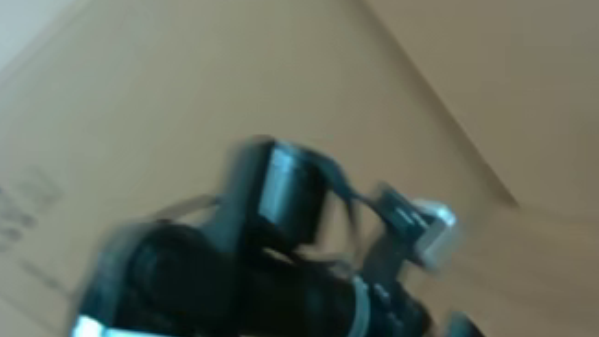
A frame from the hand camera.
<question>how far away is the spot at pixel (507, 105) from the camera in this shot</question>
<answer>Roughly 776 millimetres.</answer>
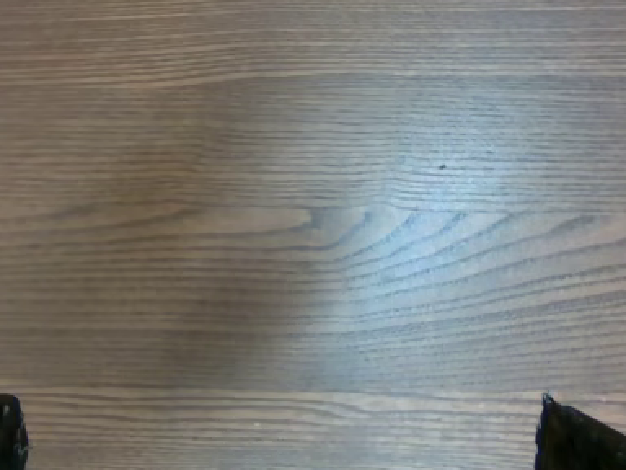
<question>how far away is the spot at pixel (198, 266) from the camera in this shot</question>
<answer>Roughly 353 millimetres.</answer>
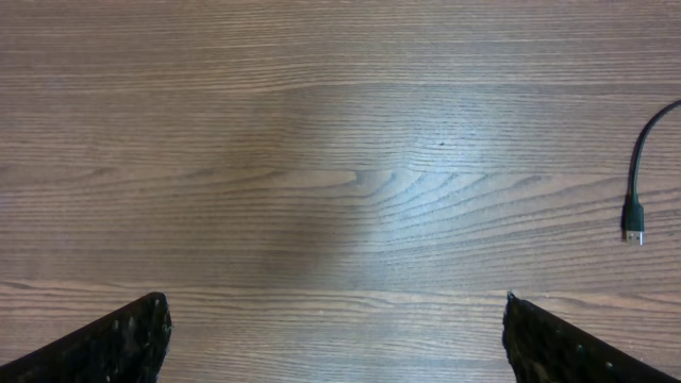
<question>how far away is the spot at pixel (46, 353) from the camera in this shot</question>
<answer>Roughly 60 millimetres.</answer>
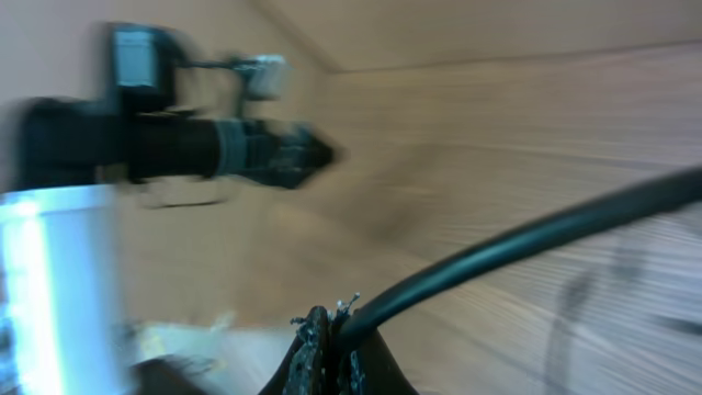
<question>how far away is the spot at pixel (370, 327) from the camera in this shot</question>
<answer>Roughly 78 millimetres.</answer>
